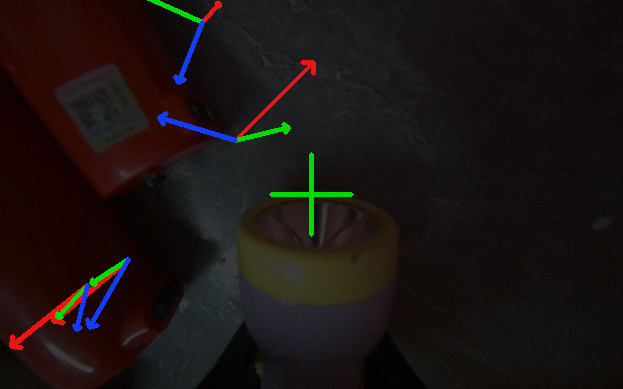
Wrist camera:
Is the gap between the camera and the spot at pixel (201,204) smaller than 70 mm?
Nope
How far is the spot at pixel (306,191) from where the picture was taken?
Roughly 88 mm
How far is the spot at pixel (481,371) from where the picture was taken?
Roughly 104 mm
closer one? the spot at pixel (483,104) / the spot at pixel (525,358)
The spot at pixel (483,104)
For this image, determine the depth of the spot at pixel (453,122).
Roughly 84 mm
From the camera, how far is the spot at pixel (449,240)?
Roughly 92 mm
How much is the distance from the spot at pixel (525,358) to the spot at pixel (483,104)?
Roughly 112 mm
